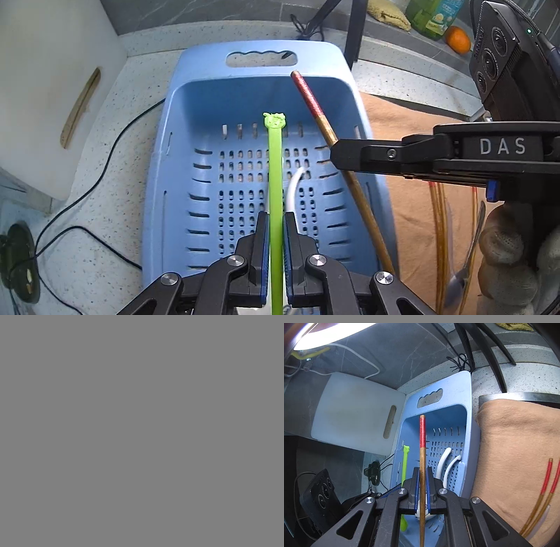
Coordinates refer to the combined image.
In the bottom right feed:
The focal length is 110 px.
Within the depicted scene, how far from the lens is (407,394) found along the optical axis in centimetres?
43.4

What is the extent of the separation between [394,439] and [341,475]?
460mm

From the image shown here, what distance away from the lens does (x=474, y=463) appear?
0.138 meters

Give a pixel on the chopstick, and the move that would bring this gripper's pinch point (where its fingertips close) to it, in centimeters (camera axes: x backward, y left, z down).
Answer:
(422, 461), offset (0.4, 0.1, -1.5)

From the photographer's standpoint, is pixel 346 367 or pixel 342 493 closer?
pixel 346 367

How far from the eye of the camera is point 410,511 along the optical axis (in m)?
0.064

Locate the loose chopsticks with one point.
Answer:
[546, 478]

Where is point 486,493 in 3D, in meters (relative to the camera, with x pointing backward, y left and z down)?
(-0.120, -0.091, 0.072)

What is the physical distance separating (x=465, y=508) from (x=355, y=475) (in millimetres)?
711

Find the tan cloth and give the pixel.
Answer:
[516, 444]

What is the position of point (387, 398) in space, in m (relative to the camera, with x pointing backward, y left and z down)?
(-0.395, 0.143, -0.182)

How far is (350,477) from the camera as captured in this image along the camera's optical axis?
550mm

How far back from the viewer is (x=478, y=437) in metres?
0.148

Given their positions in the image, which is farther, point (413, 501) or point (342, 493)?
point (342, 493)

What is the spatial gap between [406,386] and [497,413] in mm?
352

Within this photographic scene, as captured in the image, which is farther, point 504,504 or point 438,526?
point 438,526

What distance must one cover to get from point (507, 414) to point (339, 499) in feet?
2.872

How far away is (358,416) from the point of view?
0.338 m

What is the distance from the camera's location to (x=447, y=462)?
215mm

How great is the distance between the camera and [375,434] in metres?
0.385
